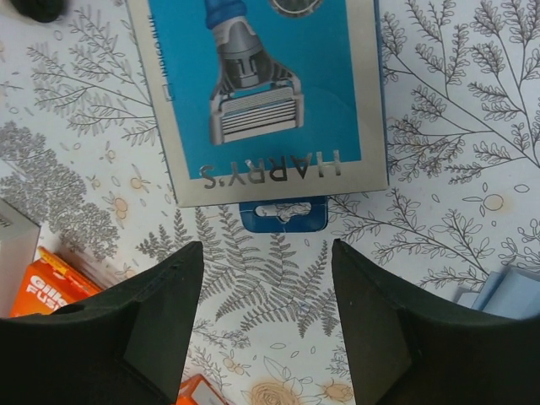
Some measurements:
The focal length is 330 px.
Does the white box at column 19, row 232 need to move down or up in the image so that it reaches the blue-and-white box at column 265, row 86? up
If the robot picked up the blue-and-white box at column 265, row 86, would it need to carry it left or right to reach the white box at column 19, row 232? left
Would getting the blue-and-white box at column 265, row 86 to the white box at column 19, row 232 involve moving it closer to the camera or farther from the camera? farther
